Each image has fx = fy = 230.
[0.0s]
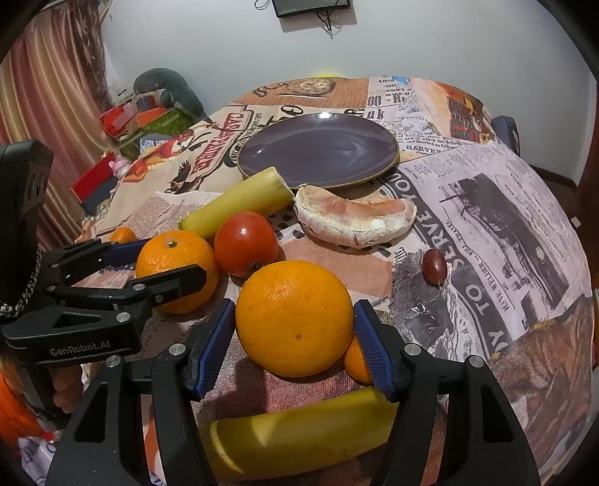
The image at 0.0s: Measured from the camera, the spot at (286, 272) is 0.11 m away.
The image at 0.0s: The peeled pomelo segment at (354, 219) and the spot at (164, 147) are 0.40 m apart.
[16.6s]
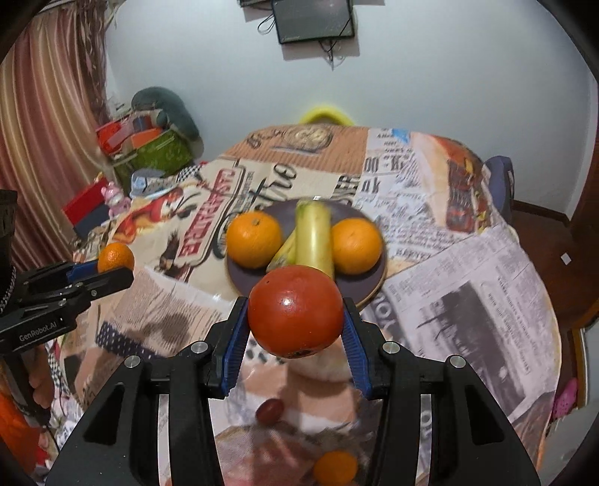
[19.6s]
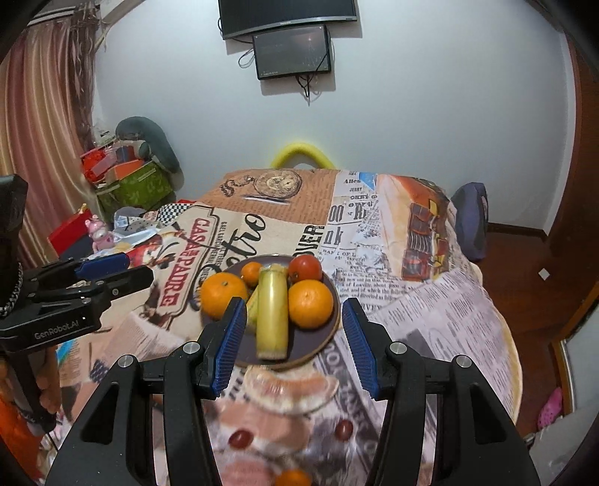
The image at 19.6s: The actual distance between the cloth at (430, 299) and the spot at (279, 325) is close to 0.22 m.
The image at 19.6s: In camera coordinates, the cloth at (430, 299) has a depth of 0.29 m.
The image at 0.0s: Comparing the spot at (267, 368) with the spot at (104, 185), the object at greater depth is the spot at (104, 185).
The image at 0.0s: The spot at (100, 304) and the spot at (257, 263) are 0.10 m apart.
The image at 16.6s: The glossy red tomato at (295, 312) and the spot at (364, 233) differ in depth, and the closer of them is the glossy red tomato at (295, 312).
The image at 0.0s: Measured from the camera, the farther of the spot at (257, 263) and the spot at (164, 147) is the spot at (164, 147).
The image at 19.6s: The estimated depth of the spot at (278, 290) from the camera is 0.27 m.
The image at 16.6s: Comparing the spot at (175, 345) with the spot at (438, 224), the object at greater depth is the spot at (438, 224).
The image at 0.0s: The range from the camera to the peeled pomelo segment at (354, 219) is 0.17 m.
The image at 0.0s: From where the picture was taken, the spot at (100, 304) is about 0.08 m away.
